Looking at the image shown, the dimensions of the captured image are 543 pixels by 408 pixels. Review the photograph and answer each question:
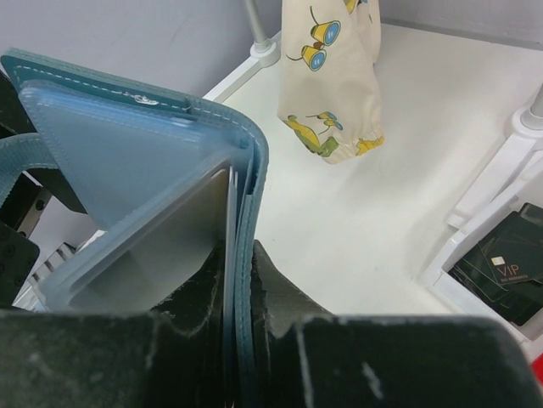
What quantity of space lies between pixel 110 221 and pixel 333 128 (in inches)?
11.48

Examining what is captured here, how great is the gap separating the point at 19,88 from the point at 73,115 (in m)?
0.020

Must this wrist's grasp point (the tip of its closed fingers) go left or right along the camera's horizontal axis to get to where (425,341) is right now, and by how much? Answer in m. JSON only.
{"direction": "right", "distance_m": 0.027}

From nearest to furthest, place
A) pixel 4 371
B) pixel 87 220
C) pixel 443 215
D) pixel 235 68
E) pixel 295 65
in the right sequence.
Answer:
pixel 4 371
pixel 295 65
pixel 443 215
pixel 87 220
pixel 235 68

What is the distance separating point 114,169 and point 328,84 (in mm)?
266

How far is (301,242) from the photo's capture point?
1.724 ft

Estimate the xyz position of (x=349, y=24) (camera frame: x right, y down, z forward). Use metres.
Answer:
(0.066, -0.153, 0.318)

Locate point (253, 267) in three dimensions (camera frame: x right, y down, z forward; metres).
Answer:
(-0.006, 0.019, 0.108)

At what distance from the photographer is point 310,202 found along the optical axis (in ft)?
1.823

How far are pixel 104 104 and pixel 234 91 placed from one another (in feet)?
2.153

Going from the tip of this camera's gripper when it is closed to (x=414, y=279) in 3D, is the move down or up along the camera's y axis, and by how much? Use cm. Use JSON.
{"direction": "down", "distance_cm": 7.4}

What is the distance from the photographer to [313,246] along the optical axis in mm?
518

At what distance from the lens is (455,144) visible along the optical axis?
54.0 centimetres

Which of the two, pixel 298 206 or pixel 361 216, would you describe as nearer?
pixel 361 216

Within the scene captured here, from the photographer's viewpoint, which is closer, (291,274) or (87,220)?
(291,274)

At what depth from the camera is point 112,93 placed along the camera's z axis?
0.102 meters

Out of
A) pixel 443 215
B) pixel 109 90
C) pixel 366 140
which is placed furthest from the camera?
pixel 443 215

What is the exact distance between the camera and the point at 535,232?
42.8 cm

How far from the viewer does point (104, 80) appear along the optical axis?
10.0cm

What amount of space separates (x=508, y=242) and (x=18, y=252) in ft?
1.533

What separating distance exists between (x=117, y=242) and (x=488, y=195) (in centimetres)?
48.7

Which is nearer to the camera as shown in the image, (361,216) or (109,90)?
(109,90)

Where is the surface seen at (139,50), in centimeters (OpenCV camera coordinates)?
(-22.2, -25.8, 59.9)

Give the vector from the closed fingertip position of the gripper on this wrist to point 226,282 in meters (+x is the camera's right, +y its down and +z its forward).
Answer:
(0.002, 0.003, -0.053)

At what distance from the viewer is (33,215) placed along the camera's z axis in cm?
18.5

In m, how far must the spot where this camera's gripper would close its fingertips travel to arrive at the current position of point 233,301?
0.062

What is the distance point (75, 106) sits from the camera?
10.3cm
